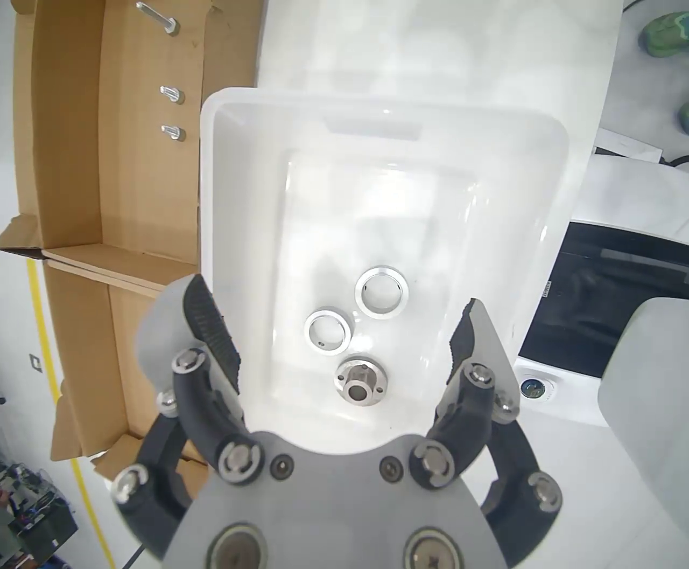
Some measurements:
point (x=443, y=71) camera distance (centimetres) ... 19.3
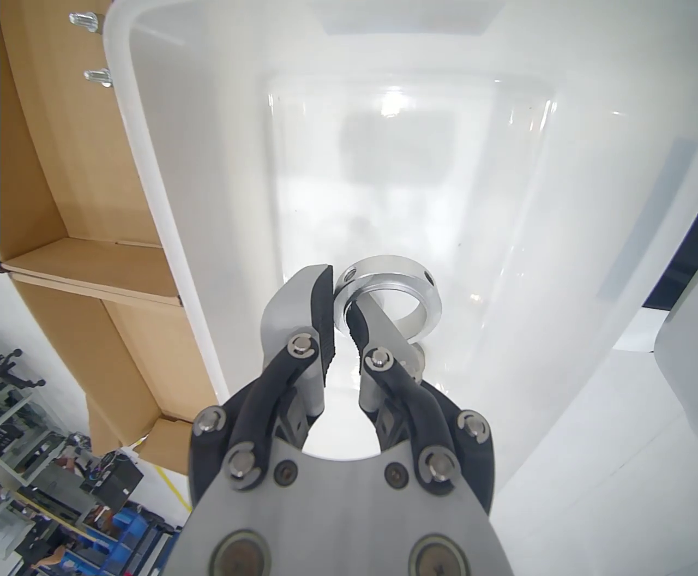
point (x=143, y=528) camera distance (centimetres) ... 310.7
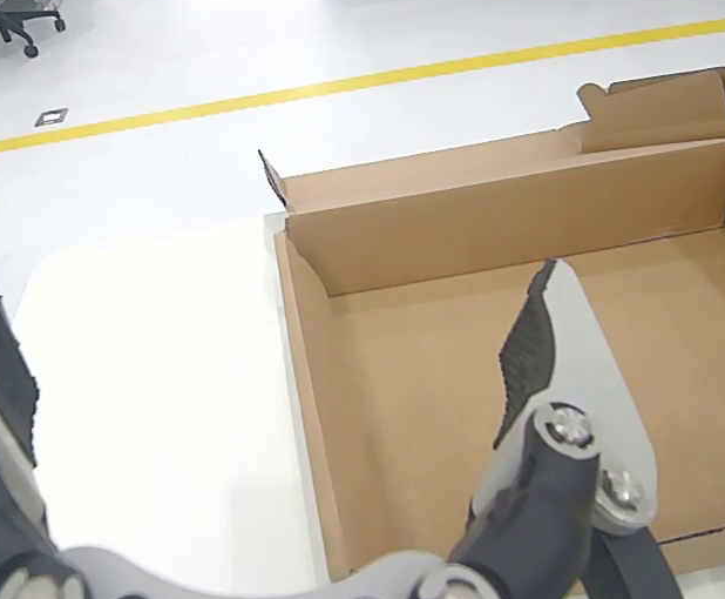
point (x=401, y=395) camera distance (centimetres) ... 35.3
